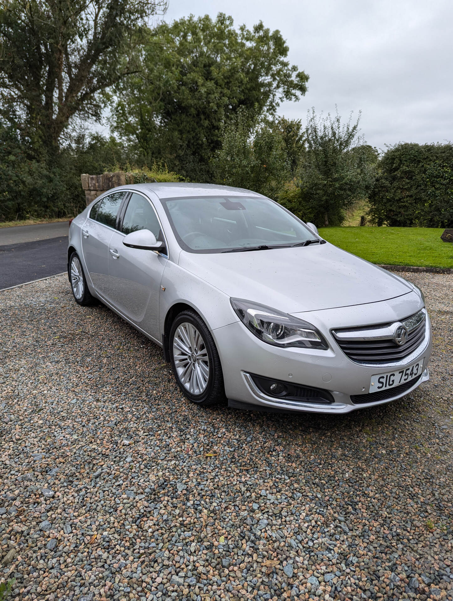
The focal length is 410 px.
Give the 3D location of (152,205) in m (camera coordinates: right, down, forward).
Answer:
(-0.69, -0.88, 3.82)

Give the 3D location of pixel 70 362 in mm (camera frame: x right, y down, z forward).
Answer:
(-1497, 591, 3947)

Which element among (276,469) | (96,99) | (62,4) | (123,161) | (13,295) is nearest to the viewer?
(276,469)

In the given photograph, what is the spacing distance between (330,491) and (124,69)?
69.6 feet

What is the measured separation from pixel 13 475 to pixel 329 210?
50.8 ft

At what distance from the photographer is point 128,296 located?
397 cm

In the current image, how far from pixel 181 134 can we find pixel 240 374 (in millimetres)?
26356

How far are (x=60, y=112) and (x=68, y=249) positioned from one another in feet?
50.1

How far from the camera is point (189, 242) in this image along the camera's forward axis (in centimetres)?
341

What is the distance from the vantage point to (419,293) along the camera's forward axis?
10.6ft

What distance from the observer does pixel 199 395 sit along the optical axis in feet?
9.98

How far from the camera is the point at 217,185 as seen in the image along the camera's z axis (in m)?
4.60

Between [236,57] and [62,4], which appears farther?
[236,57]

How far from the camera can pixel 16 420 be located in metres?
2.97

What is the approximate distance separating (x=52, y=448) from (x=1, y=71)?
18.1 m

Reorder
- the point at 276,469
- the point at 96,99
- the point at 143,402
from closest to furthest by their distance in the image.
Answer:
the point at 276,469 < the point at 143,402 < the point at 96,99

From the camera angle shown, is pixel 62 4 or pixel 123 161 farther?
pixel 123 161

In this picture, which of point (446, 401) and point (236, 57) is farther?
point (236, 57)

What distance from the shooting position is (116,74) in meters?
18.5

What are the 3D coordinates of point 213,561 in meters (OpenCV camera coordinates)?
(-0.06, 1.21, 1.89)

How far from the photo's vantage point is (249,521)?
212cm

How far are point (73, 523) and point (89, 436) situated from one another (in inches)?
30.0

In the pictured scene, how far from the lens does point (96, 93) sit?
1912 cm
